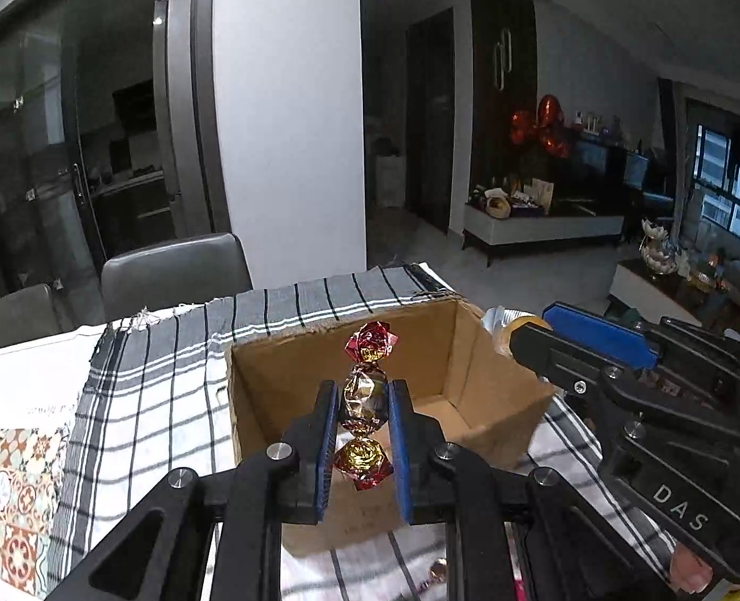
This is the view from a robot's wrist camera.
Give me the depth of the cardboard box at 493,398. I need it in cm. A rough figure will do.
30 centimetres
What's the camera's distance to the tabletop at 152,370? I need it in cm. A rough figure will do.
43 centimetres
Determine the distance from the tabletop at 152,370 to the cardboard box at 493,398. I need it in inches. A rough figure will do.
19 inches
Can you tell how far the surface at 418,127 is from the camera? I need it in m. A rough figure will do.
2.95 metres
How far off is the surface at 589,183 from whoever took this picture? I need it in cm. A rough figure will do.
259 centimetres
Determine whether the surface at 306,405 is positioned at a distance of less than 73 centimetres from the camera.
yep
